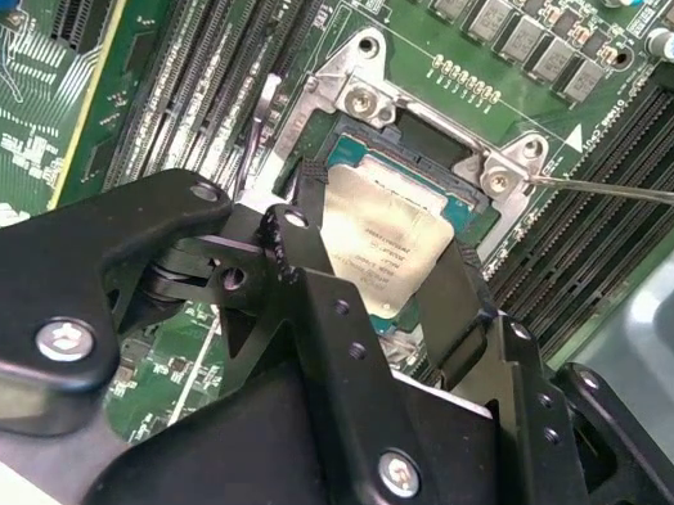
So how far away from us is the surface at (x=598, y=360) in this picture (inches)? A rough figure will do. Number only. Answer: 7
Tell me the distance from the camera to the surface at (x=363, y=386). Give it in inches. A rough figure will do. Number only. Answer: 3
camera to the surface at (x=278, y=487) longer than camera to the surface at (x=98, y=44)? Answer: no
